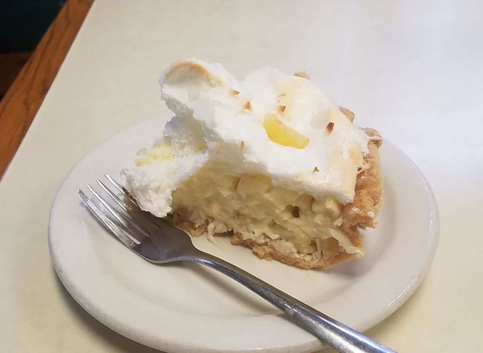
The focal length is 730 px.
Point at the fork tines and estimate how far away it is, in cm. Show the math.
Location: (120, 220)
Edges: (87, 184), (145, 237)
Size in the image = sqrt((145 - 87)^2 + (237 - 184)^2) = 79 px
True size ≈ 3.7 cm
Distance from the camera = focal length * true size / size in the image = 730 * 3.7 / 79 = 34.2 cm
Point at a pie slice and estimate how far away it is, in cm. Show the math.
Location: (260, 165)
Edges: (163, 130), (379, 208)
Size in the image = sqrt((379 - 163)^2 + (208 - 130)^2) = 230 px
True size ≈ 10.6 cm
Distance from the camera = focal length * true size / size in the image = 730 * 10.6 / 230 = 33.6 cm
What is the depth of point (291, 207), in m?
0.334
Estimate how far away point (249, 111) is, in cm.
33.1
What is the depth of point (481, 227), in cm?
35.6
